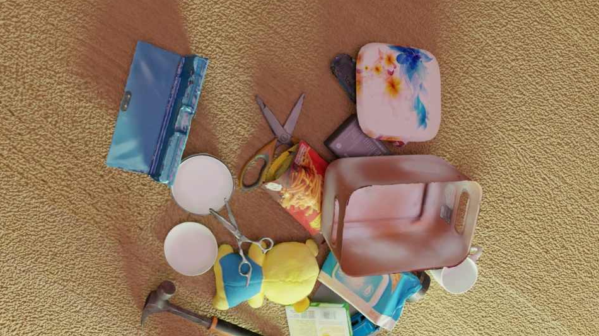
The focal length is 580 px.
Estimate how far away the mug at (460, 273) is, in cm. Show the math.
Opposite edges: (431, 277), (482, 249)
Actual size parallel to the image plane ~ 12.1 cm
Size in pixels = sqrt((482 - 431)**2 + (277 - 249)**2) = 58 px
Depth = focal length * actual size / size in pixels = 580 * 12.1 / 58 = 121.0 cm
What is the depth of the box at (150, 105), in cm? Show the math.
Opposite edges: (173, 52), (139, 172)
Actual size parallel to the image plane ~ 21.7 cm
Size in pixels = sqrt((173 - 139)**2 + (172 - 52)**2) = 125 px
Depth = focal length * actual size / size in pixels = 580 * 21.7 / 125 = 100.7 cm
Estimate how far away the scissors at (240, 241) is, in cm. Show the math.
Opposite edges: (211, 208), (247, 286)
Actual size parallel to the image plane ~ 16.0 cm
Size in pixels = sqrt((247 - 211)**2 + (286 - 208)**2) = 86 px
Depth = focal length * actual size / size in pixels = 580 * 16.0 / 86 = 107.9 cm
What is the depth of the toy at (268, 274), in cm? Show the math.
Opposite edges: (214, 275), (319, 270)
Actual size parallel to the image plane ~ 20.7 cm
Size in pixels = sqrt((319 - 214)**2 + (275 - 270)**2) = 105 px
Depth = focal length * actual size / size in pixels = 580 * 20.7 / 105 = 114.3 cm
